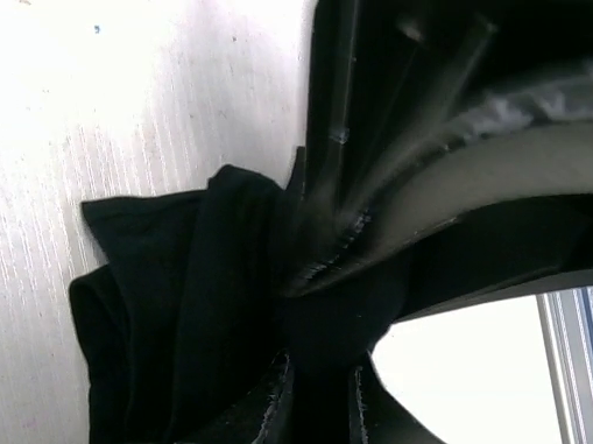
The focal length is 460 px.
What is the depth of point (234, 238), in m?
0.147
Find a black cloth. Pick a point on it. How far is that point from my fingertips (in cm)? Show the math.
Where the fingertips would meet: pixel (329, 358), depth ≈ 14.8 cm
Black cloth: pixel (182, 321), depth ≈ 13.9 cm
Ahead = object depth − fingertip depth = 13.9 − 14.8 = -0.9 cm
Right of the fingertips ≈ -4.5 cm
Down from the fingertips ≈ -1.3 cm
Straight-line distance = √(ahead² + right² + down²) = √((-0.9)² + (-4.5)² + (-1.3)²) = 4.8 cm
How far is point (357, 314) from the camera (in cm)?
13.5
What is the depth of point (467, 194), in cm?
6.6
